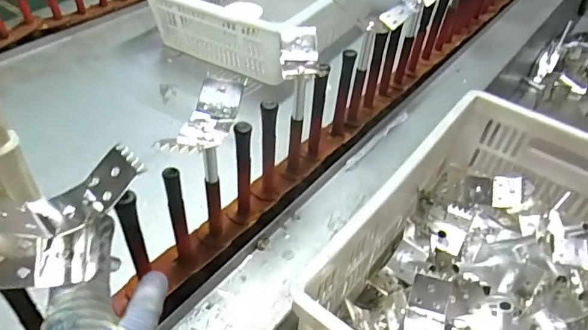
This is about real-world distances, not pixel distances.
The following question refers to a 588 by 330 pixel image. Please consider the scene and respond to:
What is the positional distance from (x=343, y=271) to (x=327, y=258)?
7.0cm

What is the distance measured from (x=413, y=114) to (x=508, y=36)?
370 mm

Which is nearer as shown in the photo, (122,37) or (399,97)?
(399,97)

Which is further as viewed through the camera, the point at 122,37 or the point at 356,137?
the point at 122,37

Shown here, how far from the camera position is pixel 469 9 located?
912mm

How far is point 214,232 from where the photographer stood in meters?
0.561

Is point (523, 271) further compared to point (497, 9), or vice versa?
point (497, 9)

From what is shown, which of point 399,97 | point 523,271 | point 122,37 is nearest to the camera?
point 523,271

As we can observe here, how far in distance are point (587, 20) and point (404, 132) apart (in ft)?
3.199

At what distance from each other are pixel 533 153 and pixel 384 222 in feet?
0.931

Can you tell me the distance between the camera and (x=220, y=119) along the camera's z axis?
1.540 ft

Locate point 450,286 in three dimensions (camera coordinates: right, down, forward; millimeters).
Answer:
(185, 144, 545)

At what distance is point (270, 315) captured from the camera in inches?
20.26

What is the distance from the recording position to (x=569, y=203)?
2.205 feet

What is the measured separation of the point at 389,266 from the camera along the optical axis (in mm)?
624

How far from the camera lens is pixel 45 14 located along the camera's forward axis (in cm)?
91.6

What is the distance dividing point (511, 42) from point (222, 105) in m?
0.740

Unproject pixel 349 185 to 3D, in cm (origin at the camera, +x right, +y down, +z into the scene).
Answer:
(7.9, 3.0, 66.4)

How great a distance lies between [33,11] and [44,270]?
73.1cm

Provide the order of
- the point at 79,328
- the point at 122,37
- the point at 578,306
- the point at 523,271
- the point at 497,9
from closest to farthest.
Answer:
1. the point at 79,328
2. the point at 578,306
3. the point at 523,271
4. the point at 122,37
5. the point at 497,9

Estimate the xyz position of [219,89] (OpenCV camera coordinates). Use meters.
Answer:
(-0.077, -0.078, 0.476)

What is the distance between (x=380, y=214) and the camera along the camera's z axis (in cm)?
54.0

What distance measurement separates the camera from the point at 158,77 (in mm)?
845
